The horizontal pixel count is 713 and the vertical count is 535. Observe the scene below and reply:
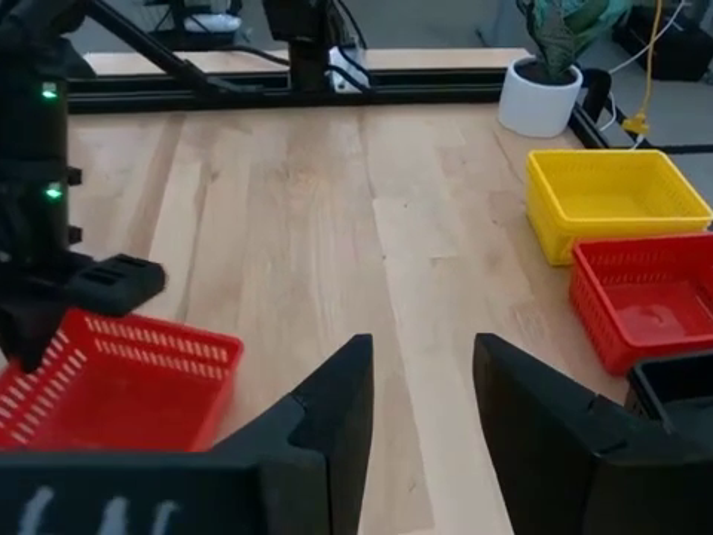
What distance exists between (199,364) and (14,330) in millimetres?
121

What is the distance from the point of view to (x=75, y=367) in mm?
390

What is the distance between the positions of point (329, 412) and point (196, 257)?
0.443 metres

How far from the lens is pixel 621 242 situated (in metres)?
0.423

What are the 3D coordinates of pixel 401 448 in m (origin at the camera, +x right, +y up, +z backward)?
(0.034, -0.135, -0.357)

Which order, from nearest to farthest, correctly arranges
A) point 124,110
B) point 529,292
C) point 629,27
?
point 529,292 < point 124,110 < point 629,27

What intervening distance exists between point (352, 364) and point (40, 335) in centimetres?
32.7

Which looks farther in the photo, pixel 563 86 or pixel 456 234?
pixel 563 86

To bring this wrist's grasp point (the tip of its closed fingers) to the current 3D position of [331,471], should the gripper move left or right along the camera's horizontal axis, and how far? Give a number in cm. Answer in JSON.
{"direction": "left", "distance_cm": 1.8}

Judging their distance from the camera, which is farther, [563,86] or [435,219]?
[563,86]

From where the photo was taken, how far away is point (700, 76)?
253.1 cm

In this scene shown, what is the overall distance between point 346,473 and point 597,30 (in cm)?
63.0

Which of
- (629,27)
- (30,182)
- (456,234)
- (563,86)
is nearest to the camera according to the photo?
(30,182)

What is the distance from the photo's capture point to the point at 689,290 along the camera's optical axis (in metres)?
0.452

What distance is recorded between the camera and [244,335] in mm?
423

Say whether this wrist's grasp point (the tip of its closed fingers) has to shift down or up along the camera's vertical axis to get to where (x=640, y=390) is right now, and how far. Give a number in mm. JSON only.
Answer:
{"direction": "down", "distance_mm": 66}

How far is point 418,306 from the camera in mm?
446

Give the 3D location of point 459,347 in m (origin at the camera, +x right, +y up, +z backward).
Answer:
(0.090, -0.069, -0.417)

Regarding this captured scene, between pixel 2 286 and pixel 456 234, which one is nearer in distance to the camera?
pixel 2 286

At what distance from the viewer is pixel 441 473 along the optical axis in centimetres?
34.4

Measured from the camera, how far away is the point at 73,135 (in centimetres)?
62.7

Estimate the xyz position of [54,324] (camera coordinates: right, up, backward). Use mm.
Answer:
(-208, -40, -339)

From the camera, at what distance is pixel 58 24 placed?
27.0 cm

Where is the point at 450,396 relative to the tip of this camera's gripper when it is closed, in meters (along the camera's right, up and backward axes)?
(0.061, -0.084, -0.277)

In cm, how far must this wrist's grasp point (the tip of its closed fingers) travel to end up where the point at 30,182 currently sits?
27.3

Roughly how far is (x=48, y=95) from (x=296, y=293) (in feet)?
0.806

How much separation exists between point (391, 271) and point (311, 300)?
85mm
